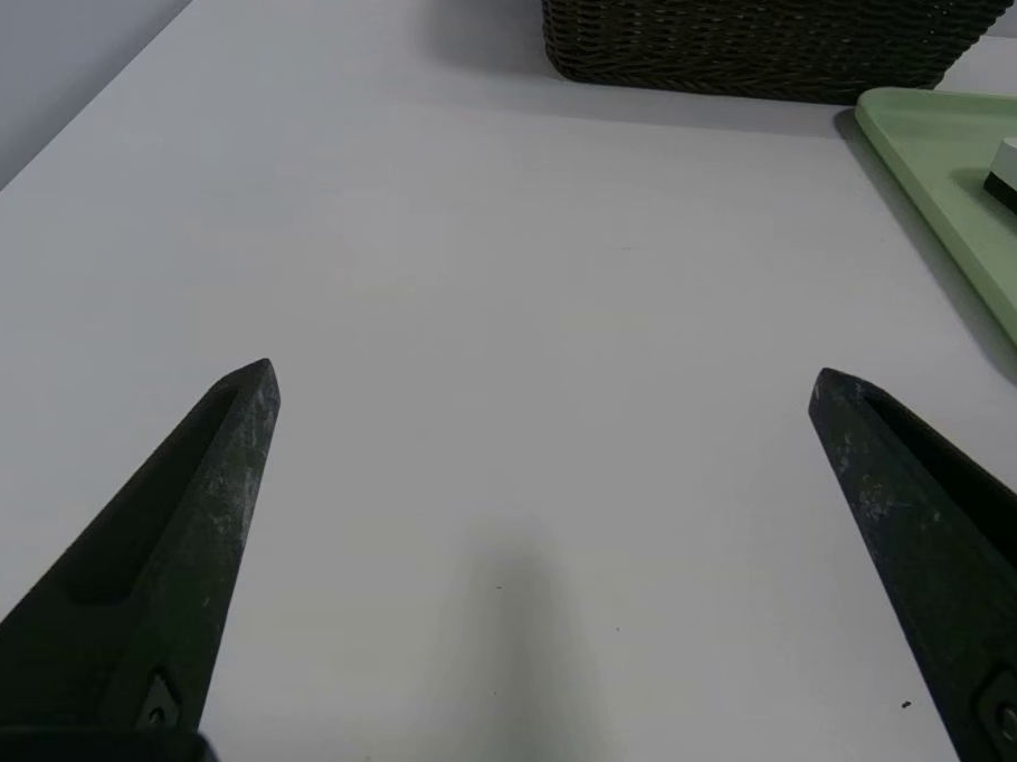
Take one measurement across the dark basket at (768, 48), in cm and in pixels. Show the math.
Actual size ≈ 23.7 cm
Opposite edges: (548, 51), (963, 51)
Apparent size = 963 - 548 = 415 px
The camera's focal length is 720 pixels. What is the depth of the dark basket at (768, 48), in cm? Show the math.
Depth = focal length × actual size / apparent size = 720 × 23.7 / 415 = 41.1 cm
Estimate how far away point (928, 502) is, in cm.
9.0
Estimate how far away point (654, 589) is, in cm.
19.7
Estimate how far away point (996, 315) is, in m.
0.29
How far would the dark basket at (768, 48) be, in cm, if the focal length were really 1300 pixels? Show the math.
Depth = focal length × actual size / apparent size = 1300 × 23.7 / 415 = 74.2 cm
